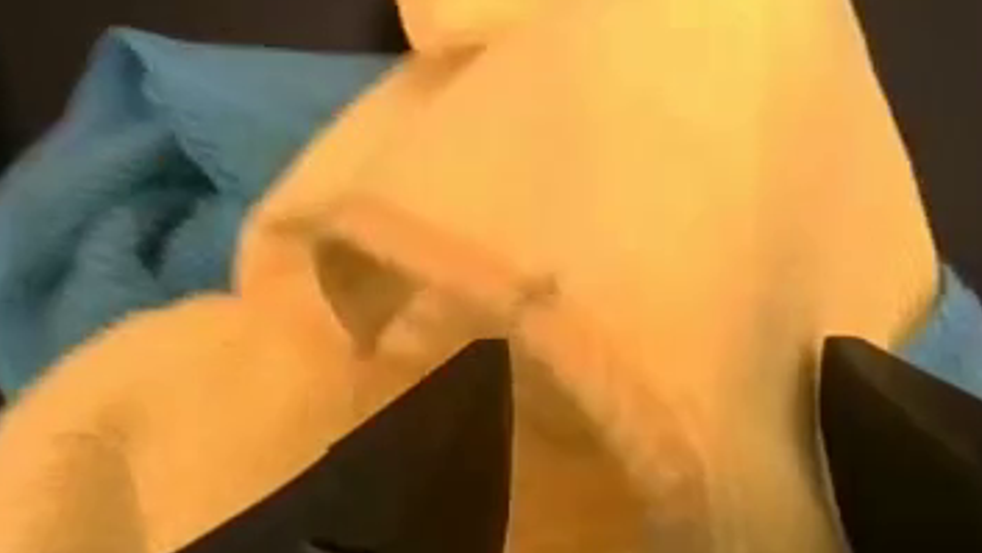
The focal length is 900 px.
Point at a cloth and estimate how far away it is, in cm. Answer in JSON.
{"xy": [104, 240], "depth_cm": 15.9}
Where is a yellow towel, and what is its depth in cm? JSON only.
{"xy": [610, 187], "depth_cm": 11.4}
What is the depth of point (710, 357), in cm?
10.8
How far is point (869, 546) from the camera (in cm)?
8.7
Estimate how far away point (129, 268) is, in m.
0.159
